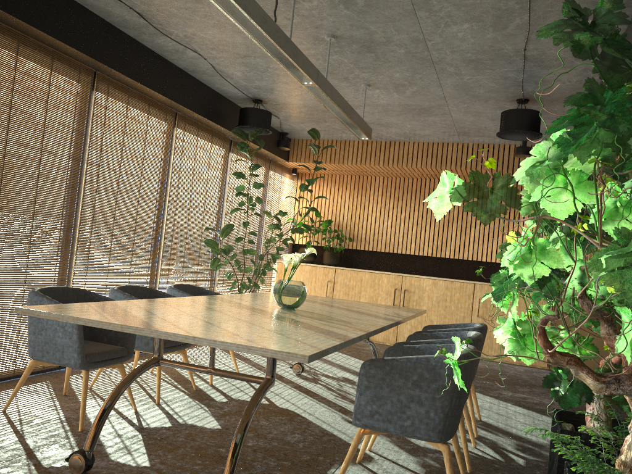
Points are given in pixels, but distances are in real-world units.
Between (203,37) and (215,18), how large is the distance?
53 cm

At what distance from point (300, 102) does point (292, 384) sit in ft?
12.4

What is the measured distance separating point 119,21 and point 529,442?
214 inches

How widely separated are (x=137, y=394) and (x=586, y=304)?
435cm

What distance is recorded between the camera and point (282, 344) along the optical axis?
2803 mm

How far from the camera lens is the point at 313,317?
421 cm

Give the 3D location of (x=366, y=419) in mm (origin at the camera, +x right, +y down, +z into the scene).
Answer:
(294, 1070, 3200)

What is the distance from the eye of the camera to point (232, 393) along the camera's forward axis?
17.4 feet

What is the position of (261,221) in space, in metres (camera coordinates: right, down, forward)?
(-0.96, -0.28, 9.74)

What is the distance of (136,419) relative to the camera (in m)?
4.23

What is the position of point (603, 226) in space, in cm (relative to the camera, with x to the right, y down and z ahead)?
(53, -2, 101)

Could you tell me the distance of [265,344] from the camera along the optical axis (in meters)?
2.75

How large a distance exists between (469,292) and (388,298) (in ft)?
4.54

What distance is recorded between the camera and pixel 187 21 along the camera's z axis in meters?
5.20

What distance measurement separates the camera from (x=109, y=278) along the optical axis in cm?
608

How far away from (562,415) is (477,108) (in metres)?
5.49

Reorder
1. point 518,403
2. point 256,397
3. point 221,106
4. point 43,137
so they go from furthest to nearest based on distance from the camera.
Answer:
point 221,106, point 518,403, point 43,137, point 256,397

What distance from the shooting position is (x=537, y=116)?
6.29m

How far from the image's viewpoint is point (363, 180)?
10631 mm

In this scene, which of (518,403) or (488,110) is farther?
(488,110)

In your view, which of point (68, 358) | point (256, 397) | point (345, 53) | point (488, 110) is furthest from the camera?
point (488, 110)

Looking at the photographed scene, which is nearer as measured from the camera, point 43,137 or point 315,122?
point 43,137

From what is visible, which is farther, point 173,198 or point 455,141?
point 455,141
